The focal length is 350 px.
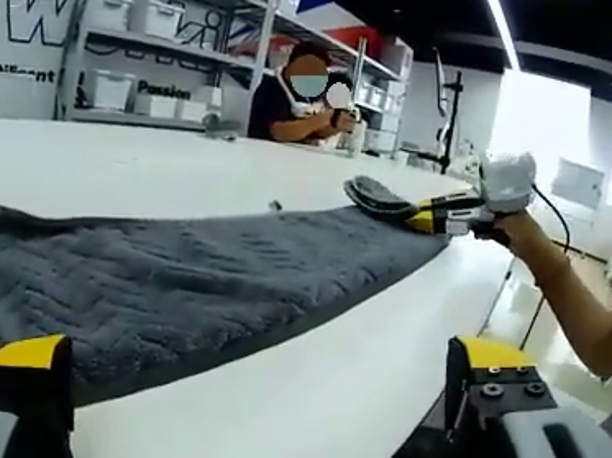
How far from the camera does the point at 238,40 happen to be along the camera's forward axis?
3.056m

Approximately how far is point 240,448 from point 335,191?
23.80 inches

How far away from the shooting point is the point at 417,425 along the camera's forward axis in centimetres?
15.6

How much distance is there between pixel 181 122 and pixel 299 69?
111.7 cm

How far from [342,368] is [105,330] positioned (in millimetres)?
131

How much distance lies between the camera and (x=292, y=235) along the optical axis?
1.214ft

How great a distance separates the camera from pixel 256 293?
223 mm

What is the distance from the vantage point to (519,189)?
37.8 cm

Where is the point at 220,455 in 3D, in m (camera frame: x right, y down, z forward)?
(-0.032, 0.095, 0.118)

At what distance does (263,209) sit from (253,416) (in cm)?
33.6

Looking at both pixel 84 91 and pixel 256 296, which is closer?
pixel 256 296

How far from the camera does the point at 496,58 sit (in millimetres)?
4853

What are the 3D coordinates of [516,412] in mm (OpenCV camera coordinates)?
(54, 48, 67)

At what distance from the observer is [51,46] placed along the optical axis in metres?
1.776

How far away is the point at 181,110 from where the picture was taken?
7.762 feet

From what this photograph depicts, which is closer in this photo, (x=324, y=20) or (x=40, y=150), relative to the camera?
(x=40, y=150)

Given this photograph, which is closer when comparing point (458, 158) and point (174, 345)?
point (174, 345)

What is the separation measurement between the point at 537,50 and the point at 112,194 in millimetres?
6080

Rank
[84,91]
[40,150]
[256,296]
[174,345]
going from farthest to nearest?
[84,91] > [40,150] > [256,296] > [174,345]

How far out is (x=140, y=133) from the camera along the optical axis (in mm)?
925

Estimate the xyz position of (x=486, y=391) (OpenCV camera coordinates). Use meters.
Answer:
(0.050, 0.046, 0.079)

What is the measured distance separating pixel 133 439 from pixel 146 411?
18mm

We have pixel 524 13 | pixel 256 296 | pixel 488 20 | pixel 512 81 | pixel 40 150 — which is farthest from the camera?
pixel 512 81
